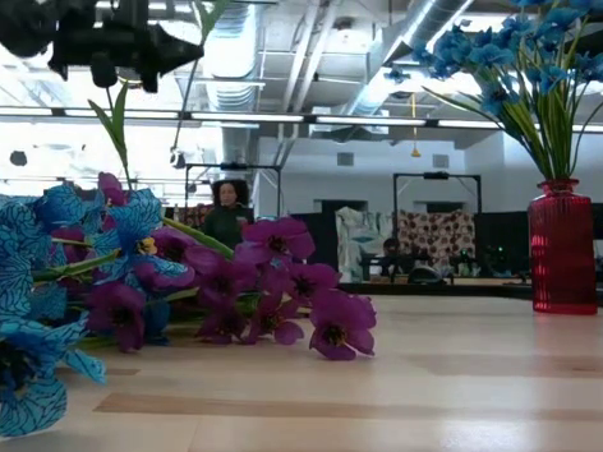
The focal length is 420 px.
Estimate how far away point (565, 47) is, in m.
0.453
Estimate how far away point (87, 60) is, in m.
0.601
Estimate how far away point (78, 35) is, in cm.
58.1
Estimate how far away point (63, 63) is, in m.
0.596
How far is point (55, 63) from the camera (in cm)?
58.5
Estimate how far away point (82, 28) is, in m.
0.584
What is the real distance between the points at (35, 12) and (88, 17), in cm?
10.5
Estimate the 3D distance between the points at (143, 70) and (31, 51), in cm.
16.8
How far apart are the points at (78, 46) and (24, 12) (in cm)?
7.8
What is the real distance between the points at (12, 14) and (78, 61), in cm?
10.2
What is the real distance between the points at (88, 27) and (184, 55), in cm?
13.7
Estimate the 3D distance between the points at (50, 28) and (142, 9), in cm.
13.0
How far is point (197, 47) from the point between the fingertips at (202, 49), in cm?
1.1
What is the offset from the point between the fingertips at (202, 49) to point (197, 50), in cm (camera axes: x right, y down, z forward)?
-0.7, 0.6, -0.8
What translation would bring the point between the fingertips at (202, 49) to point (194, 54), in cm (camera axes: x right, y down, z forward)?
-1.1, 1.0, -0.5
